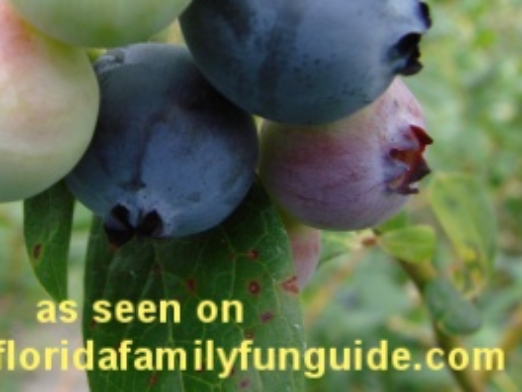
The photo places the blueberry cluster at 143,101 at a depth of 9.1 cm.
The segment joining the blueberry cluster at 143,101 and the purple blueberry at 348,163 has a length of 1.5 cm.
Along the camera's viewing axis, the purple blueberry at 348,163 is 9.5 cm out.
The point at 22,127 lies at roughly 8.5 cm from the camera.
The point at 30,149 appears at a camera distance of 8.6 cm.
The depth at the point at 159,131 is 9.1 cm.
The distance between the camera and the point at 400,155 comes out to 9.5 cm.
